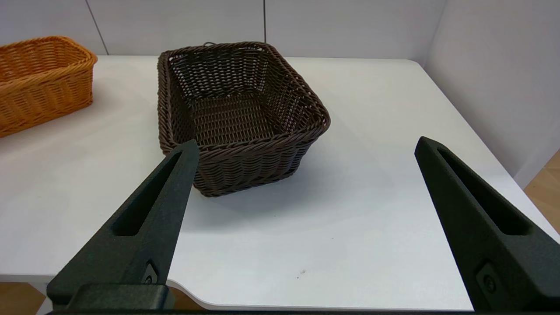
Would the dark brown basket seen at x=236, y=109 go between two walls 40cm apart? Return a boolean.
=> true
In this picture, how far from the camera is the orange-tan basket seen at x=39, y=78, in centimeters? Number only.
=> 44.4
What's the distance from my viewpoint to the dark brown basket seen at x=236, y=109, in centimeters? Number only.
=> 51.6
